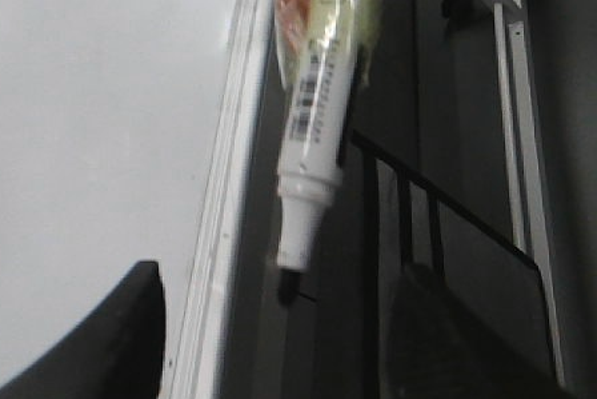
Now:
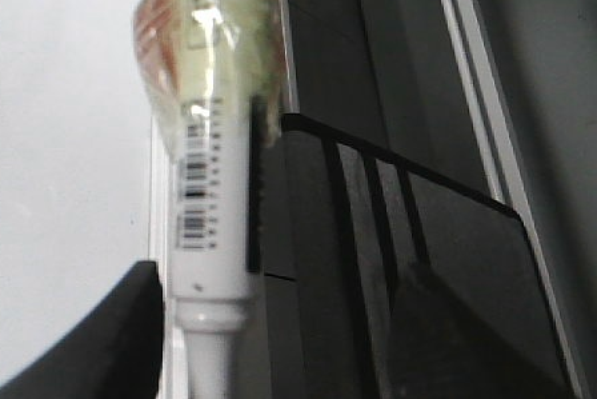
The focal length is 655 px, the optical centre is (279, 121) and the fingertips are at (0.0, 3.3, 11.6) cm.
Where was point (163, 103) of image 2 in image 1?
[292, 41]
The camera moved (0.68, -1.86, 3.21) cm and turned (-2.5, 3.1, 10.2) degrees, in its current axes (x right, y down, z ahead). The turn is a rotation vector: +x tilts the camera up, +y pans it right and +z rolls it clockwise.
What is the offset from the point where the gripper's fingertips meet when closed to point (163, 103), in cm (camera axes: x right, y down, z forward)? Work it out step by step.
Match in image 1: (292, 41)
Lens distortion: small
With the camera's turn undone = (292, 41) rotated by (2.5, -3.1, -10.2) degrees = (240, 14)
Shift in y = 14 - 103 = -89 px
Pixels from centre = 14 - 121 = -107 px
Depth = (focal length * move down - pixels from centre * move ahead) / shift = (655 * (-1.86) - (-107) * 3.21) / (-89) = (-1218.3 - (-343.47)) / (-89) = -874.83 / (-89) = 9.8 cm
Right of the camera = (x - centre x) * depth / focal length = (163 - 279) * 9.8 / 655 = -1.7 cm
Down from the camera = (y - centre y) * depth / focal length = (103 - 121) * 9.8 / 655 = -0.3 cm
Offset = (right, down, depth) - fingertips = (-1.7, -0.3, 9.8) - (0.0, 3.3, 11.6) = (-1.7, -3.6, -1.8) cm
Would closing now pinch that exact spot? no
